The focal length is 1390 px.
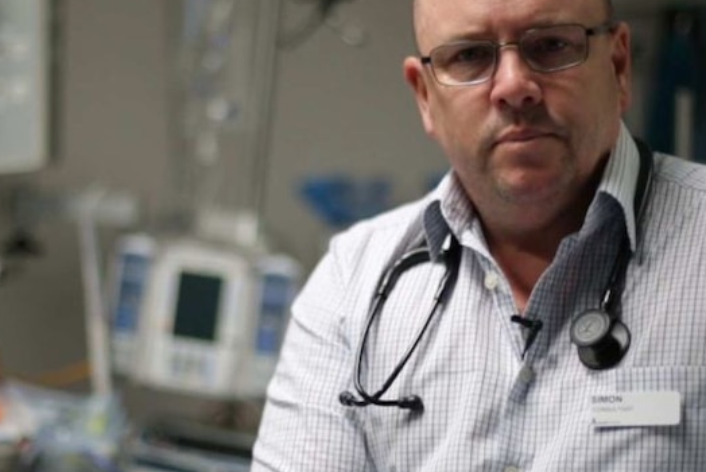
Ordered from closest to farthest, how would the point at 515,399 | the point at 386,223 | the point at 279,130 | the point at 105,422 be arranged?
the point at 515,399, the point at 386,223, the point at 105,422, the point at 279,130

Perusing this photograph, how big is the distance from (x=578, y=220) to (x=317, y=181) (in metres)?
1.79

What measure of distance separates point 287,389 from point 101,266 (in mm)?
2039

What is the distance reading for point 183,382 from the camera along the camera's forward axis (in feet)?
10.4

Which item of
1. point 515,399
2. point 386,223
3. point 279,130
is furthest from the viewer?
point 279,130

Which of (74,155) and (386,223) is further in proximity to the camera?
(74,155)

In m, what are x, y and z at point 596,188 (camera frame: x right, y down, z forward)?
(0.32, -0.06, 1.85)

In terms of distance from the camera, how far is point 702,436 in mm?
1650

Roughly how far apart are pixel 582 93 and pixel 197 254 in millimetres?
1570

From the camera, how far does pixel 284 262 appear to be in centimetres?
317

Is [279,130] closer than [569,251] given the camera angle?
No

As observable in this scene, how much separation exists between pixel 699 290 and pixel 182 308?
67.0 inches

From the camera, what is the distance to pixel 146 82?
13.0 feet

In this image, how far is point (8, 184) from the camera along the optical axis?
3964mm

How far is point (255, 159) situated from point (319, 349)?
5.31ft

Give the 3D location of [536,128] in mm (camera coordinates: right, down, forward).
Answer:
(234, -137, 1778)

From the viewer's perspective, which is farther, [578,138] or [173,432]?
[173,432]

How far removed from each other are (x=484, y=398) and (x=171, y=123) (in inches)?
91.7

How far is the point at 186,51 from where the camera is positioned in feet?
11.3

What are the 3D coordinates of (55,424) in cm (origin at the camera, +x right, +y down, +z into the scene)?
(-64, 41, 298)

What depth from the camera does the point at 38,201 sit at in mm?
3268

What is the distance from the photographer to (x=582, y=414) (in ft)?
5.58

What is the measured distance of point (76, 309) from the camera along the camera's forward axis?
396 centimetres
